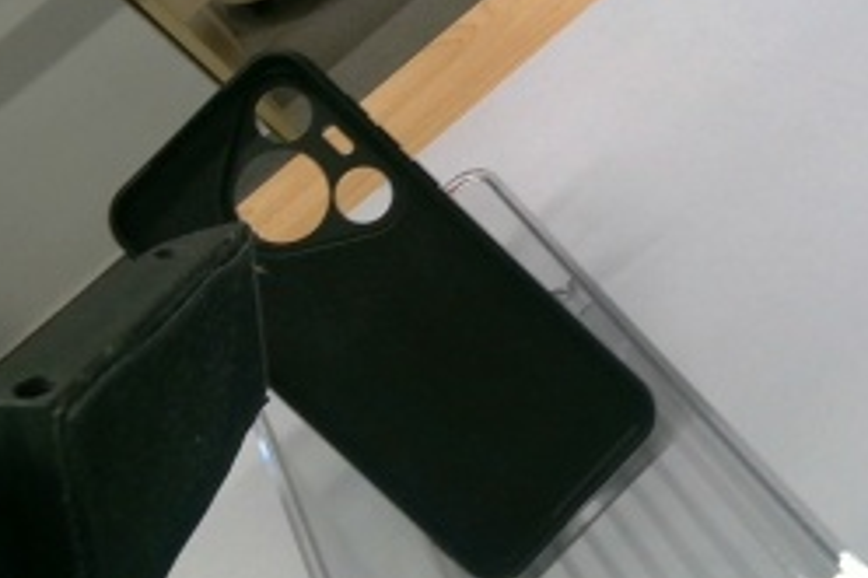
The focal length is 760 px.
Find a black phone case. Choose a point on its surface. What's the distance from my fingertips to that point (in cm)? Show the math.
Where the fingertips would meet: pixel (588, 253), depth ≈ 11.2 cm
Black phone case: pixel (432, 362), depth ≈ 23.2 cm
Ahead = object depth - fingertip depth = 23.2 - 11.2 = 12.0 cm
Right of the fingertips ≈ -3.6 cm
Down from the fingertips ≈ 4.0 cm
Total distance = √(ahead² + right² + down²) = √(12.0² + (-3.6)² + 4.0²) = 13.2 cm
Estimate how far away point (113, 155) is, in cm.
130.6
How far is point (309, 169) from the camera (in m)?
0.433
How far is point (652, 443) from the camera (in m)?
0.241
